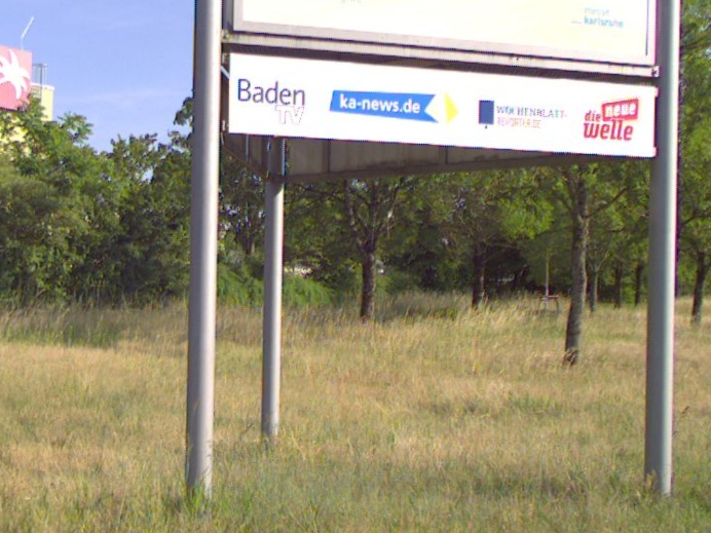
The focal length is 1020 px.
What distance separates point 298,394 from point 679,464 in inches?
248

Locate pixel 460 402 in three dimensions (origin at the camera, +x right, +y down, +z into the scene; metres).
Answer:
(1.20, 1.57, 12.81)

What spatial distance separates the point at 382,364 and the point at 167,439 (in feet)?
33.4

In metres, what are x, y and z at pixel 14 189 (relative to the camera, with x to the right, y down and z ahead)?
(-12.12, -2.69, 35.13)

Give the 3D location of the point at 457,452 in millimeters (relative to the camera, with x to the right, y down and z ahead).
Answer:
(837, 1535, 9143)

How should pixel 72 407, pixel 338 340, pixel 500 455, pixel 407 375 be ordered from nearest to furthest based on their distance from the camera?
pixel 500 455 → pixel 72 407 → pixel 407 375 → pixel 338 340

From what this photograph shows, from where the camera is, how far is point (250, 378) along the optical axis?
1496cm

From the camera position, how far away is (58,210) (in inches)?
1406

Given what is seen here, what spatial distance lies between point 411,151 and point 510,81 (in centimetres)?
180

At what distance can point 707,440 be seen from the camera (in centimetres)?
891

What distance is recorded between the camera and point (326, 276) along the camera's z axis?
57.2 m

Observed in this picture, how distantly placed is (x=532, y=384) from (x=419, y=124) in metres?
9.25

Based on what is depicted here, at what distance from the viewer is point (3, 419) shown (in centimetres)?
975

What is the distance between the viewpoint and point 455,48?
21.9 ft

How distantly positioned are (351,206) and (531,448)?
20314mm

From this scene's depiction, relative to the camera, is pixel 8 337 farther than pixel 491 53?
Yes

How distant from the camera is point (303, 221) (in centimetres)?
3318

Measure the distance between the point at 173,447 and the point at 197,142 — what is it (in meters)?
3.84

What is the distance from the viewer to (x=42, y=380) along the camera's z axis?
13104 mm

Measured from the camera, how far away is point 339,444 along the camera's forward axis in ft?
29.9

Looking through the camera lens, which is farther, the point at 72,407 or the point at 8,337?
the point at 8,337

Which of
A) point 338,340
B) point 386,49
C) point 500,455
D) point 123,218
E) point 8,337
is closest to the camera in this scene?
point 386,49

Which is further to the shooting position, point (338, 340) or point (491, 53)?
point (338, 340)
